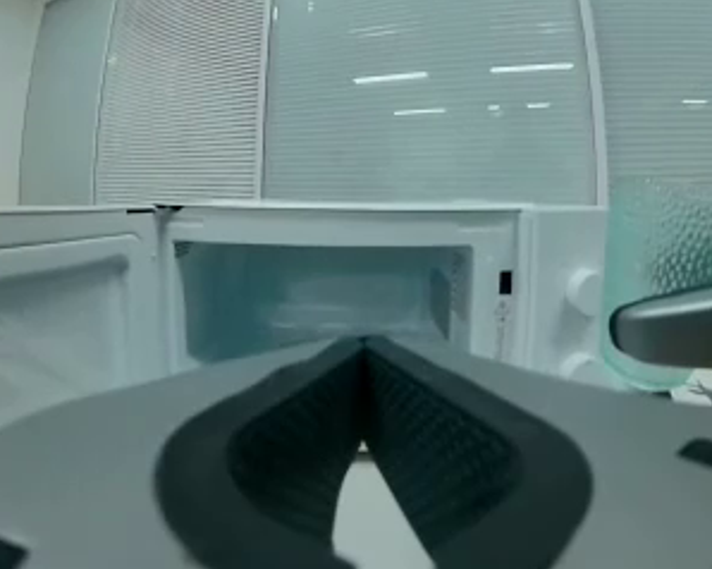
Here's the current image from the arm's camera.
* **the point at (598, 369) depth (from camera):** 305 mm
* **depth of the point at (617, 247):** 154 mm
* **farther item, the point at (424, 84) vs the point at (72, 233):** the point at (424, 84)
